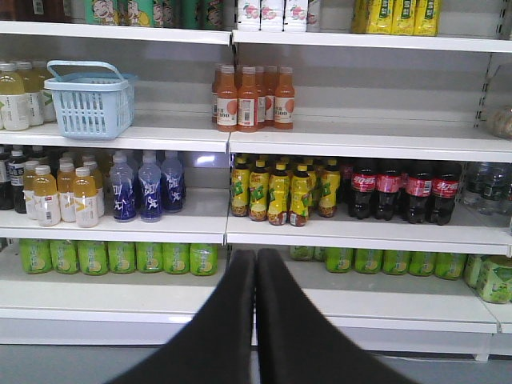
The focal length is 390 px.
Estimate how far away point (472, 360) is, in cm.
134.0
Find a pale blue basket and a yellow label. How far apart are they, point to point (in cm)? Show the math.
Pale blue basket: pixel (94, 108), depth ≈ 106.1 cm
Yellow label: pixel (379, 23), depth ≈ 110.8 cm
Difference across the image ≈ 81.3 cm
Depth difference = 110.8 - 106.1 = 4.7 cm
Total distance = √(difference across the image² + depth difference²) = √(81.3² + 4.7²) = 81.4 cm
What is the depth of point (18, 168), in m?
1.263
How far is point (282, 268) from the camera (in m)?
0.101
